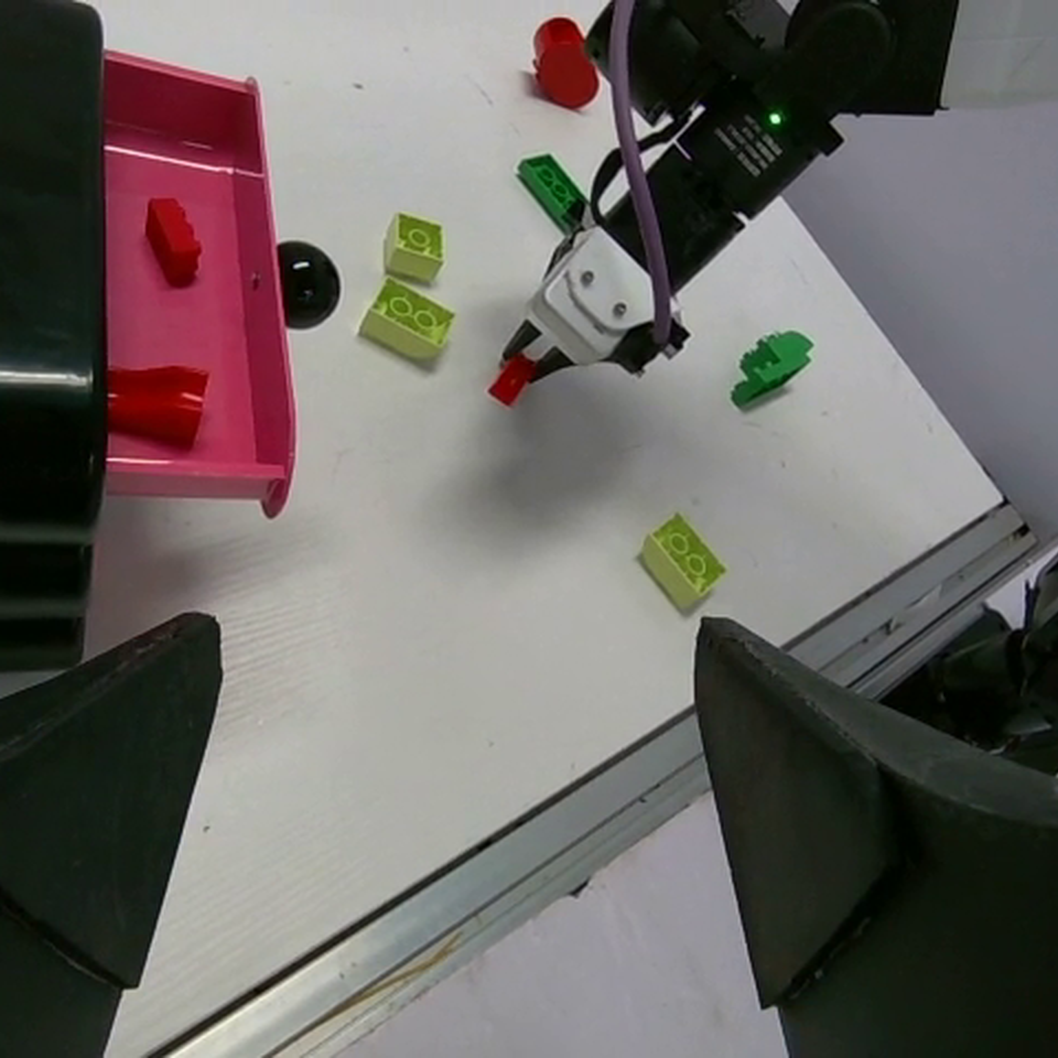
Operator: Find the small green brick @ <404, 320> in the image. Is the red lego @ <170, 230> to the right or left of it?
Robot: left
Operator: Is the red lego @ <170, 230> positioned nearer to the camera than the small dark green lego @ <776, 358>, or farther away from it? Answer with closer or farther.
Robot: closer
Operator: In this gripper camera view, is the small green brick @ <404, 320> too wide to fit between fingers that open to 30 mm? (Y/N)
Robot: Y
Operator: Seen from the wrist camera, is moving the red lego @ <170, 230> toward the small dark green lego @ <776, 358> a move to the right or to the left?
Robot: right
Operator: does moving the red lego @ <170, 230> to the small green brick @ <404, 320> mean bringing it closer to the camera or farther from the camera?
Robot: farther
